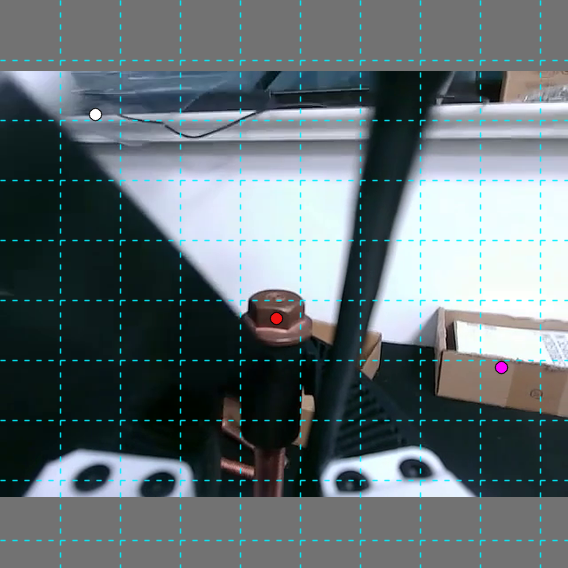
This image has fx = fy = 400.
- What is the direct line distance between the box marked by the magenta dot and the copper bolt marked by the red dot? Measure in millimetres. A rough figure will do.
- 318 mm
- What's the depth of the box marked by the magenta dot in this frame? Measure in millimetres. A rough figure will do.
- 357 mm
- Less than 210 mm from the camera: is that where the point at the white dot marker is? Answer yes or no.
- No
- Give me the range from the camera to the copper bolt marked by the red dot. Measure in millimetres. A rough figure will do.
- 110 mm
